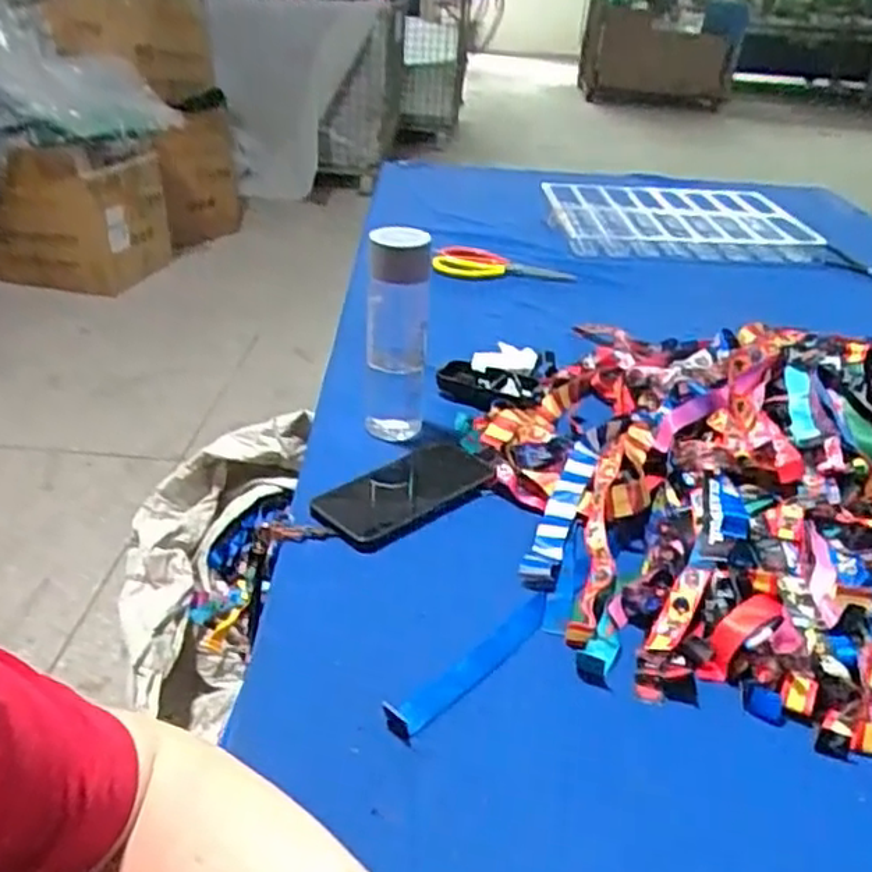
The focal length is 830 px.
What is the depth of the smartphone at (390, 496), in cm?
73.2
